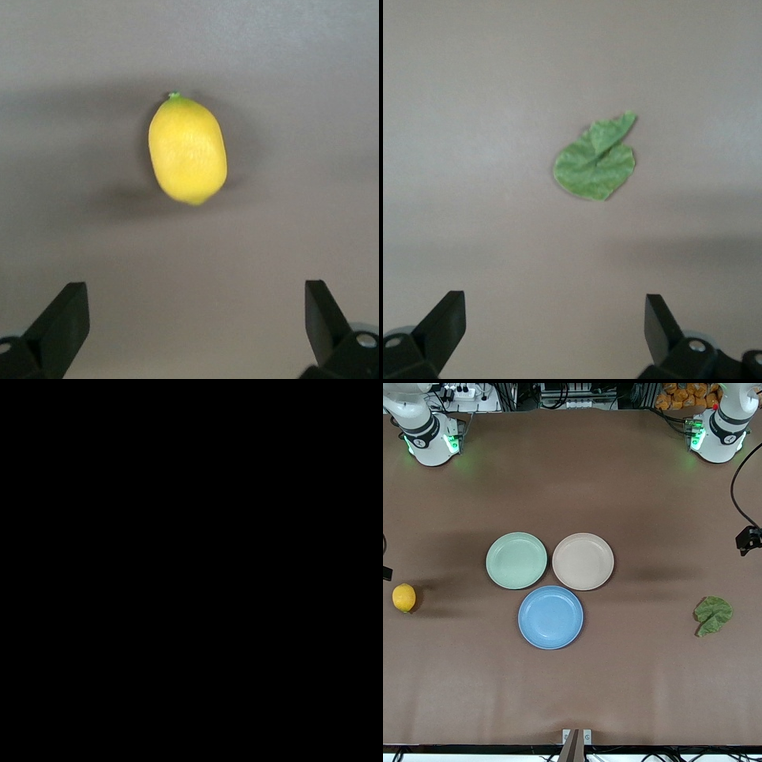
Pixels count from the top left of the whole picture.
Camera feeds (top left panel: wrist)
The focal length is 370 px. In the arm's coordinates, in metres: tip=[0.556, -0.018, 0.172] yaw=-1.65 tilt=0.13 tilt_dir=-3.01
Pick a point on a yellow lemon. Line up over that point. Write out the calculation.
Yellow lemon: at (189, 149)
Where the gripper would land: (201, 189)
Gap right in the picture ≈ -0.009 m
Gap up in the picture ≈ 0.032 m
Picture right, in the arm's axes = (cos(yaw), sin(yaw)) = (cos(-1.65), sin(-1.65)) = (-0.079, -0.997)
Picture up, in the arm's axes = (-sin(yaw), cos(yaw)) = (0.997, -0.079)
Move = gap right * picture right + gap up * picture up = -0.009 * (-0.079, -0.997) + 0.032 * (0.997, -0.079) = (0.033, 0.006) m
New position = tip + move = (0.556, -0.018) + (0.033, 0.006) = (0.589, -0.012) m
Length of the move = sqrt(0.033^2 + 0.006^2) = 0.034 m
Lined up to begin with (within 0.02 m)? 0.034 >= 0.02, so no
